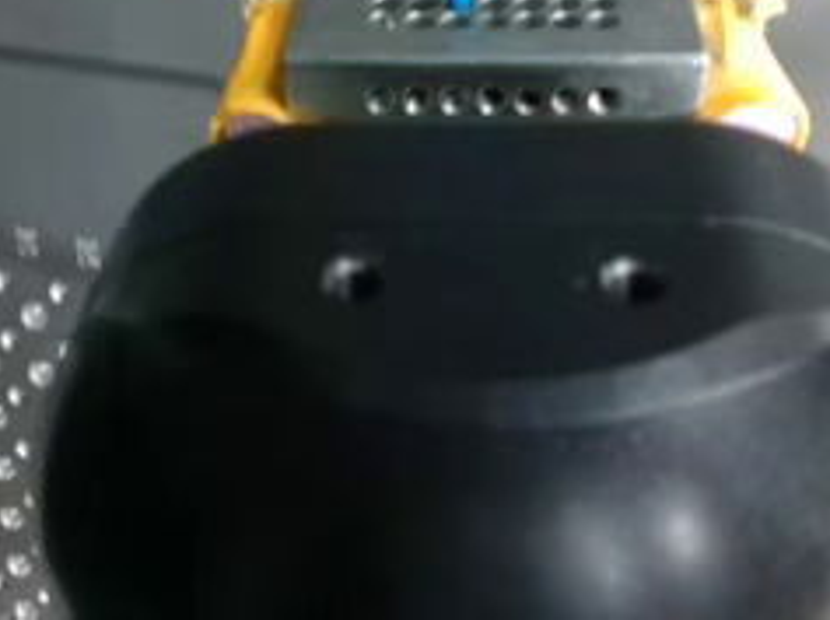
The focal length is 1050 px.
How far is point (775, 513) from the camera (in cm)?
8.4
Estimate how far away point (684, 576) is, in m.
0.080
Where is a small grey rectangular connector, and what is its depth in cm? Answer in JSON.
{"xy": [576, 47], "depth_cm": 14.1}
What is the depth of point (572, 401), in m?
0.081
